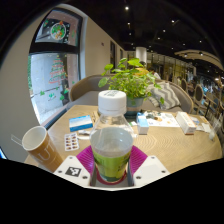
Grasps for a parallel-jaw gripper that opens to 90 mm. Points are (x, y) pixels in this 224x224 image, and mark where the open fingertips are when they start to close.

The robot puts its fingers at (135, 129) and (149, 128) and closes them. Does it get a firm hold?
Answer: Yes

